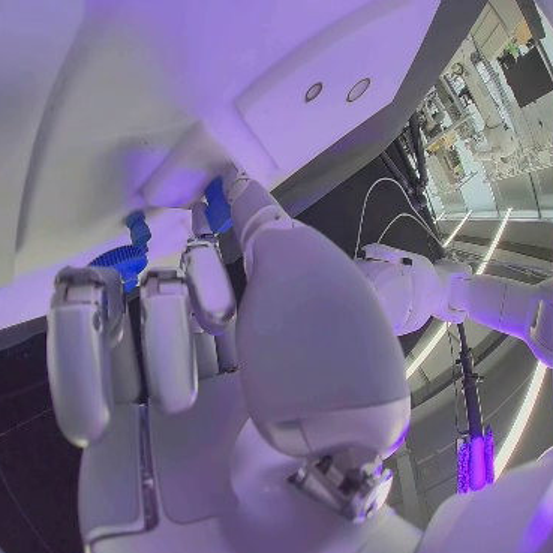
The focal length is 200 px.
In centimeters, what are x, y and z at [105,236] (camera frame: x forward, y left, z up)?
(10.1, 11.2, 1.9)

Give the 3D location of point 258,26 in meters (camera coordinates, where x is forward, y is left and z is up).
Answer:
(0.051, 0.004, 0.074)

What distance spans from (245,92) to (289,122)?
4.3 centimetres

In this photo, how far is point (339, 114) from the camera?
0.471ft

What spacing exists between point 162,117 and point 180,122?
1.0cm

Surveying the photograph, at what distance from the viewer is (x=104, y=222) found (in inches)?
3.52

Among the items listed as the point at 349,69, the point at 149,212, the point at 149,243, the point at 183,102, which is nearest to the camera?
the point at 183,102

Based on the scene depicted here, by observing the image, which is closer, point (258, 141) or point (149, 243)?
point (258, 141)

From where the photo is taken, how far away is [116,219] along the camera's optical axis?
0.10 meters

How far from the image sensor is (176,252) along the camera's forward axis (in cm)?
22.3

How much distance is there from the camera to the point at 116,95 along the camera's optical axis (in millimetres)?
41

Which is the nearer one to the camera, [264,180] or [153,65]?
[153,65]

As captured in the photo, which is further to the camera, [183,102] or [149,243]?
[149,243]

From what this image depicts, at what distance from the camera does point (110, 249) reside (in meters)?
0.12

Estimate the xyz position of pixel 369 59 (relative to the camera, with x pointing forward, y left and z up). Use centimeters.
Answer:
(9.0, -6.3, 10.6)

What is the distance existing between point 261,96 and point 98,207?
97 mm

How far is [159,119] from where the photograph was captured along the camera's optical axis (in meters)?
0.06

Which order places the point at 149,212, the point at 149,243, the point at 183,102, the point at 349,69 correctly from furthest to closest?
the point at 149,243 > the point at 149,212 > the point at 349,69 > the point at 183,102

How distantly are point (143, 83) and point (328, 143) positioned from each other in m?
0.19

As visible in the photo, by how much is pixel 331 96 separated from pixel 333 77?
0.02 m

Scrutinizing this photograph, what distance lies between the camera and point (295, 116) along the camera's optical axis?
0.11m

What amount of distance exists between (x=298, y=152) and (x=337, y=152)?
0.437ft

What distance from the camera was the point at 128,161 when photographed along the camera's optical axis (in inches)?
2.70
